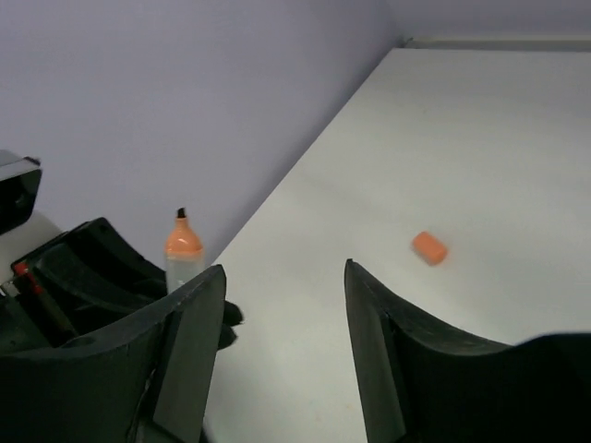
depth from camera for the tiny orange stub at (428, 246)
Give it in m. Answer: approx. 0.425 meters
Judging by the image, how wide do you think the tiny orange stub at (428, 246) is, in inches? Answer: approx. 1.0 inches
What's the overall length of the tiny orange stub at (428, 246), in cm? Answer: approx. 4.1 centimeters
